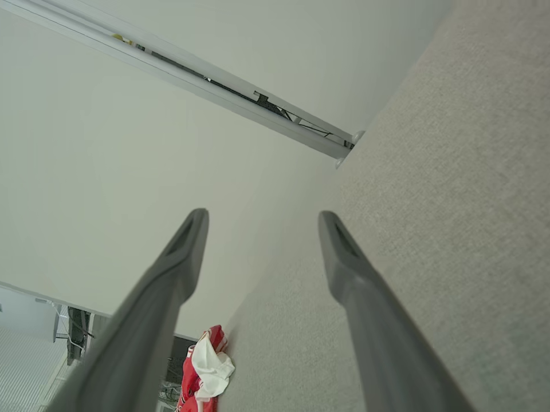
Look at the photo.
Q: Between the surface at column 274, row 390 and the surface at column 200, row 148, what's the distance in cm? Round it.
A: 56
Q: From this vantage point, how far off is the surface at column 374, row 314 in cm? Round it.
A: 7
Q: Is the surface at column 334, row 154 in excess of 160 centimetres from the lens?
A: No
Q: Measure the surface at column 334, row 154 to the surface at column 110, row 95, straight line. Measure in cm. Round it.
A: 55
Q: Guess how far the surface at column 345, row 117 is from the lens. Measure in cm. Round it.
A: 65
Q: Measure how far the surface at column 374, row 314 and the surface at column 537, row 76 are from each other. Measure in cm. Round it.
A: 20
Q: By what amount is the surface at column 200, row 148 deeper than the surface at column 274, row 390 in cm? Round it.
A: 39
